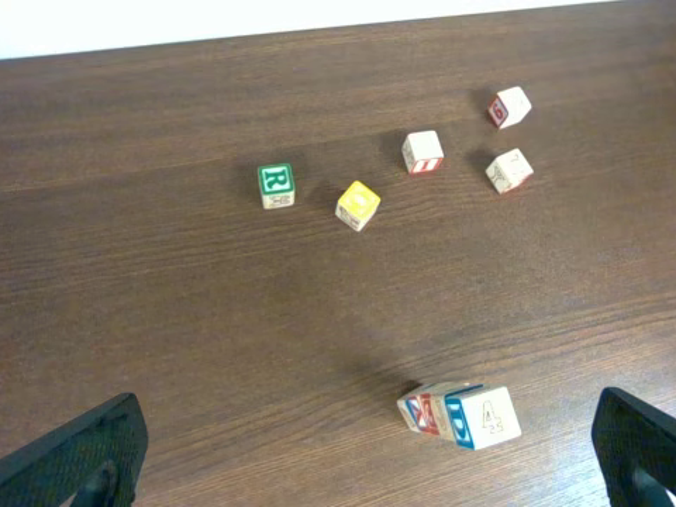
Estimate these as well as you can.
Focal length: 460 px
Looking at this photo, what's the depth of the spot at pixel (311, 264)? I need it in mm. ~434 millimeters.
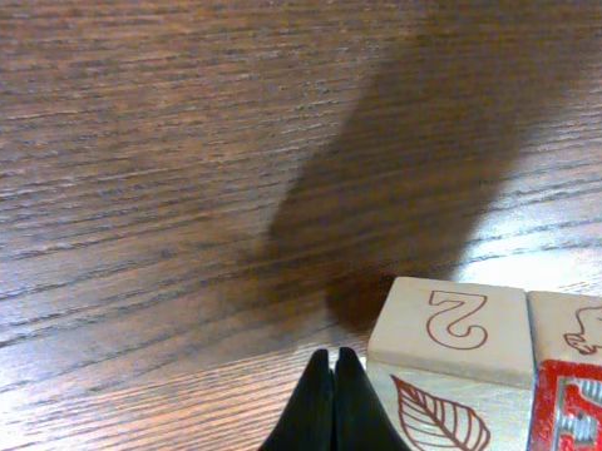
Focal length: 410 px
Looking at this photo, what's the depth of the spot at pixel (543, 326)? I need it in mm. ~79 millimeters.
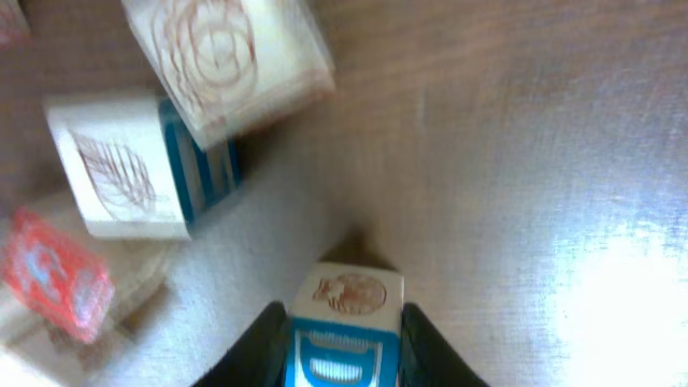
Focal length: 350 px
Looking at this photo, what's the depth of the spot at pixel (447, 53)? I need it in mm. ~90 millimeters.
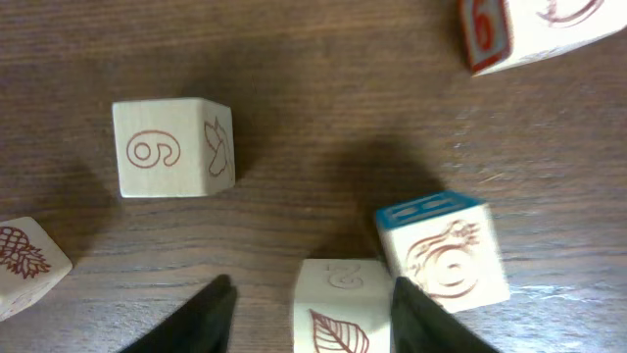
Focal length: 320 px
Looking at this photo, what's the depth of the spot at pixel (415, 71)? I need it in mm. ~120 millimeters.
